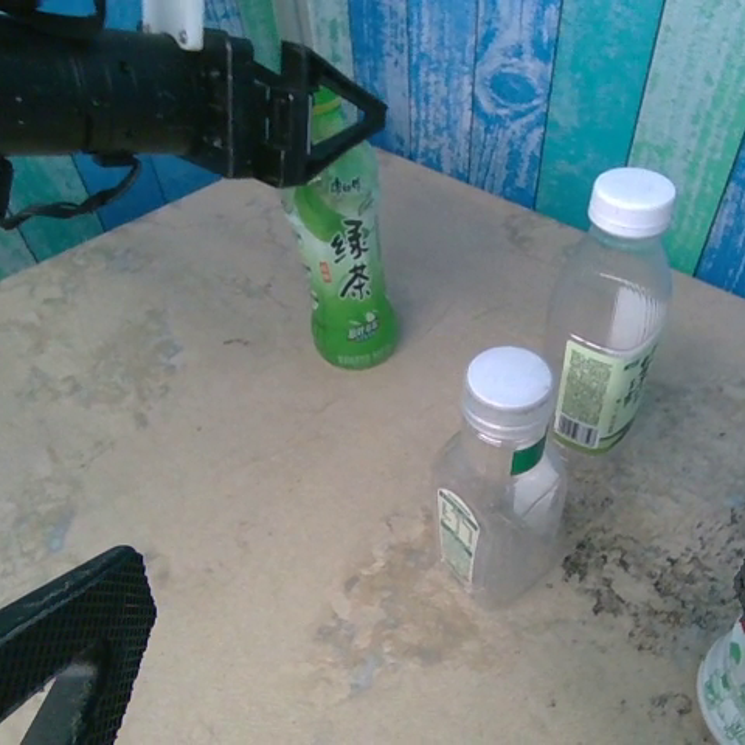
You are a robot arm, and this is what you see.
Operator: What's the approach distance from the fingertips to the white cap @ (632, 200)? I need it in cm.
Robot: 22.2
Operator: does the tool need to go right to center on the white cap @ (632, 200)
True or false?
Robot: true
